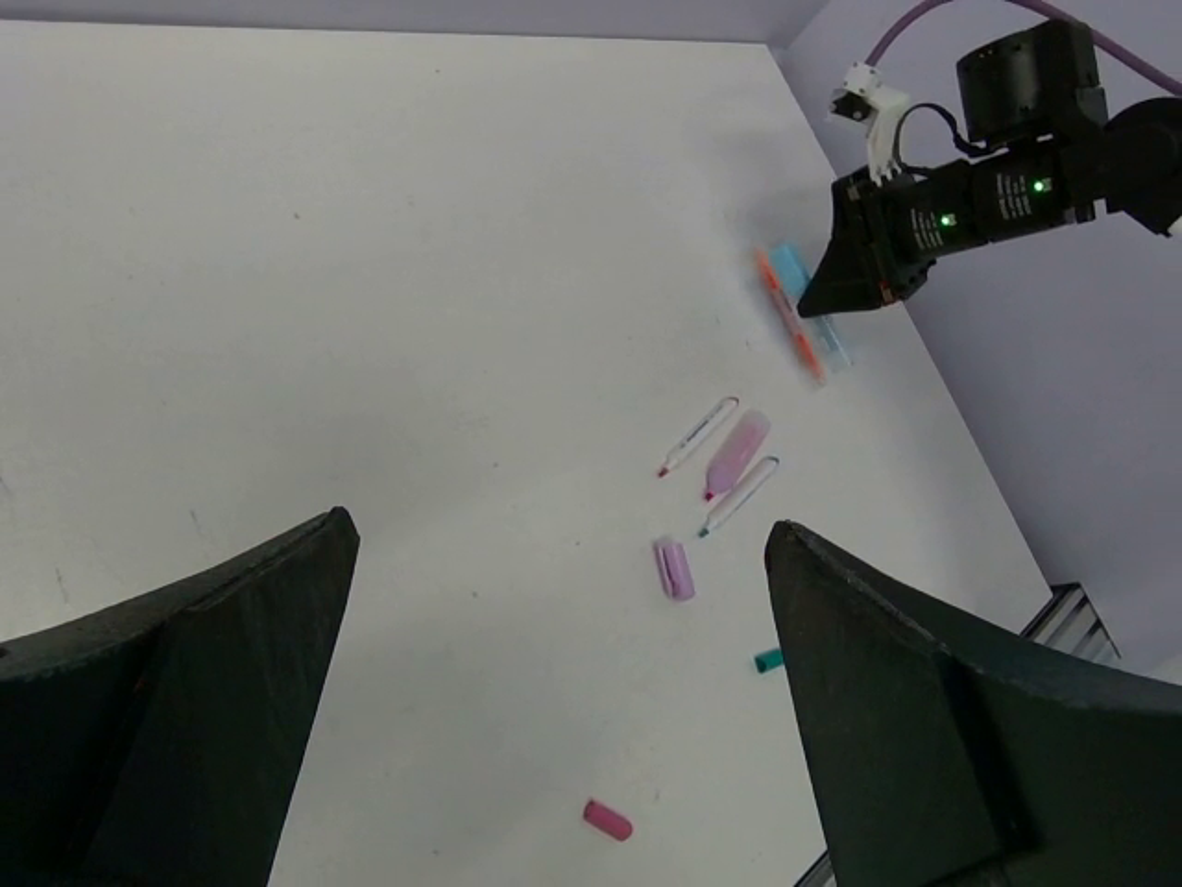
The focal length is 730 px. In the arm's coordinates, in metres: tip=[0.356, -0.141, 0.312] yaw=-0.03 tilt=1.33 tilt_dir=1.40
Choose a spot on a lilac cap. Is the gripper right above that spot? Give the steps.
Lilac cap: pixel (675, 568)
Where the gripper would land: (307, 673)
Error right in the picture ≈ 0.235 m
Error up in the picture ≈ 0.087 m
Picture right, in the arm's axes = (cos(yaw), sin(yaw)) = (cos(-0.03), sin(-0.03)) = (1.000, -0.030)
Picture up, in the arm's axes = (-sin(yaw), cos(yaw)) = (0.030, 1.000)
Move = error right * picture right + error up * picture up = 0.235 * (1.000, -0.030) + 0.087 * (0.030, 1.000) = (0.238, 0.080) m
New position = tip + move = (0.356, -0.141) + (0.238, 0.080) = (0.594, -0.061) m
Distance to move = sqrt(0.238^2 + 0.080^2) = 0.251 m
Lined up (within 0.02 m)? 0.251 >= 0.02, so no
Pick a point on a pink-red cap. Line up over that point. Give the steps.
Pink-red cap: pixel (608, 821)
Where the gripper would land: (307, 673)
Error right in the picture ≈ 0.190 m
Error up in the picture ≈ -0.075 m
Picture right, in the arm's axes = (cos(yaw), sin(yaw)) = (cos(-0.03), sin(-0.03)) = (1.000, -0.030)
Picture up, in the arm's axes = (-sin(yaw), cos(yaw)) = (0.030, 1.000)
Move = error right * picture right + error up * picture up = 0.190 * (1.000, -0.030) + (-0.075) * (0.030, 1.000) = (0.188, -0.081) m
New position = tip + move = (0.356, -0.141) + (0.188, -0.081) = (0.544, -0.222) m
Distance to move = sqrt(0.188^2 + (-0.081)^2) = 0.205 m
Lined up before the move (within 0.02 m)? 0.205 >= 0.02, so no
